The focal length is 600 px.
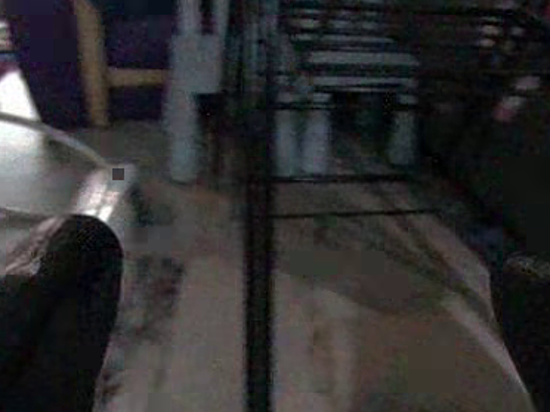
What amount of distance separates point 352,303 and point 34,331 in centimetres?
109.6

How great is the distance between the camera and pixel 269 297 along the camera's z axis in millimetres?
740

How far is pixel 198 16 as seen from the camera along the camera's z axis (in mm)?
1389

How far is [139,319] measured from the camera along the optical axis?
3.428ft

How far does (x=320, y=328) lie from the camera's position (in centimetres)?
107.5

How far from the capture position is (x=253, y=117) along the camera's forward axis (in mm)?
687

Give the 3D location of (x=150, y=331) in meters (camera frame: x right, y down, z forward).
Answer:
(-0.214, 0.216, 1.025)

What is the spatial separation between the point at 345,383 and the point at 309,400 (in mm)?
70

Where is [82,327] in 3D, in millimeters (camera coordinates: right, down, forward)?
(-27, 17, 83)

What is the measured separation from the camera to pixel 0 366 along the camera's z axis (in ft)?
0.206

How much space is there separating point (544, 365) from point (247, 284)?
2.148 ft

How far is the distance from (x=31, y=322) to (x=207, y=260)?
113.2 cm

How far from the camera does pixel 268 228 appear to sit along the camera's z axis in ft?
2.364

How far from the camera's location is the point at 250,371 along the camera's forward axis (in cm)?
74.7

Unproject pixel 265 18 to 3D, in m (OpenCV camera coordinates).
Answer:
(-0.010, -0.205, 0.664)

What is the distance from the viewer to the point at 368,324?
1.097 meters

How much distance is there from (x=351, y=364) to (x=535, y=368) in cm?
96.3

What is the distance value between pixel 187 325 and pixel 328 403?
0.918 feet
